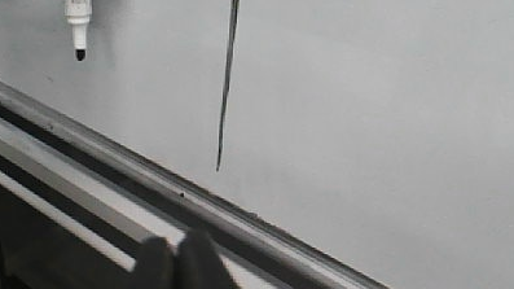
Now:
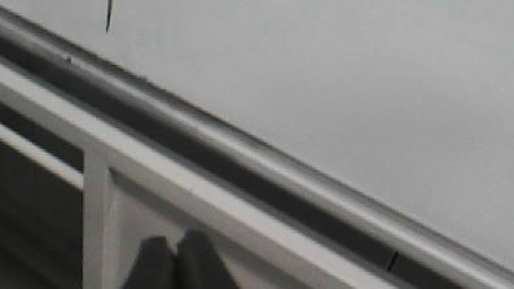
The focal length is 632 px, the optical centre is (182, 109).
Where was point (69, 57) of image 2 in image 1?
[182, 192]
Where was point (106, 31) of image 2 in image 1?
[218, 168]
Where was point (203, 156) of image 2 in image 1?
out of view
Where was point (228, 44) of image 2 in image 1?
[337, 186]
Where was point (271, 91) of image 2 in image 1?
[383, 232]
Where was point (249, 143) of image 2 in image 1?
[363, 281]
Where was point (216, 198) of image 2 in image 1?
out of view
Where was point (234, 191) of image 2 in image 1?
out of view
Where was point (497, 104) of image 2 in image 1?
out of view
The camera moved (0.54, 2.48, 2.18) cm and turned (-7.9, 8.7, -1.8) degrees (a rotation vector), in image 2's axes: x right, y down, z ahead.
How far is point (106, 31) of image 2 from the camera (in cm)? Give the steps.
Match in image 1: (218, 168)
Lens distortion: small
Without the rotation = (218, 168) rotated by (7.9, -8.7, 1.8) degrees = (121, 80)
Parallax in y = 80 - 31 = 49 px
Pixels from centre = 80 - 109 = -29 px
Depth = (focal length * move down - pixels from centre * move ahead) / parallax = (632 * 2.48 - (-29) * 2.18) / 49 = (1567.36 - (-63.22)) / 49 = 1630.58 / 49 = 33.3 cm
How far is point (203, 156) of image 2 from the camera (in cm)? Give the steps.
Match in image 1: out of view, so can't triangulate
Depth ≈ 33.0 cm
